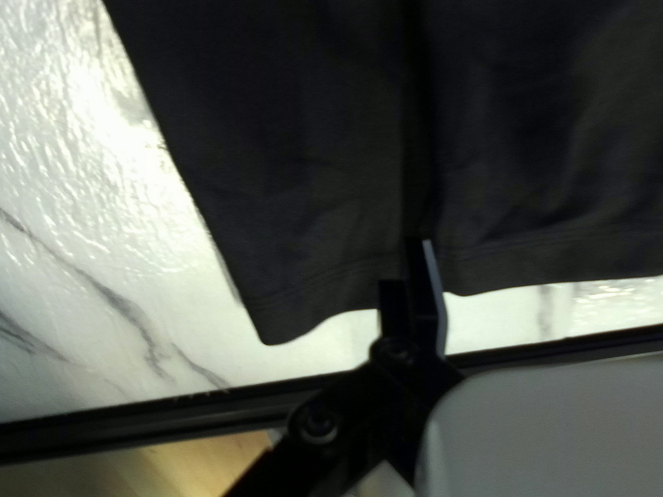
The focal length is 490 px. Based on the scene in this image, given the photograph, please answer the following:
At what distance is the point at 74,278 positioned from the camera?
21.7 centimetres

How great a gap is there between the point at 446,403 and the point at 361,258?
4.94 inches

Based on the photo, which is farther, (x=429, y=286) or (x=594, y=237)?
(x=594, y=237)

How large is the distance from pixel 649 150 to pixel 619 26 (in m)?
0.05

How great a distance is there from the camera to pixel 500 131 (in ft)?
0.57

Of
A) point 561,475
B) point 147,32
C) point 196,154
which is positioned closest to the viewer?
point 561,475

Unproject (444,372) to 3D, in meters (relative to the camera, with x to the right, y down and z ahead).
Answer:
(0.022, 0.025, 0.099)

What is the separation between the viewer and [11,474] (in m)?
0.32

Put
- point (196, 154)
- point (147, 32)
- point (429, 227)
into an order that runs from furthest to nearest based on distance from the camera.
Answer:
point (429, 227)
point (196, 154)
point (147, 32)

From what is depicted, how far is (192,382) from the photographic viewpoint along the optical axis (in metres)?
0.26

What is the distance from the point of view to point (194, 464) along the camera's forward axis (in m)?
0.33

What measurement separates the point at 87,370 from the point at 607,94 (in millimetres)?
256

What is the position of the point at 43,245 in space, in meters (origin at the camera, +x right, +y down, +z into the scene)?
(-0.113, -0.001, 0.206)

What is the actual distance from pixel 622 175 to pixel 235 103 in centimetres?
14.3

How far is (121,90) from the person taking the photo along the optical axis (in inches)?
6.65

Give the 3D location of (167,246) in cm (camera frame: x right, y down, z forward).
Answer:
(-6.6, -0.1, 20.9)

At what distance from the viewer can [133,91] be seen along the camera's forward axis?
16.9cm

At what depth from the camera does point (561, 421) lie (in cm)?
7.2

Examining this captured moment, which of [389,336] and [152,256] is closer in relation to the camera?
[389,336]

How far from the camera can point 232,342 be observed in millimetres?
247

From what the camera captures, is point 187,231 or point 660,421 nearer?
point 660,421

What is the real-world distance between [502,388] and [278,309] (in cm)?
14.0

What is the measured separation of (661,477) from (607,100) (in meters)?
0.14
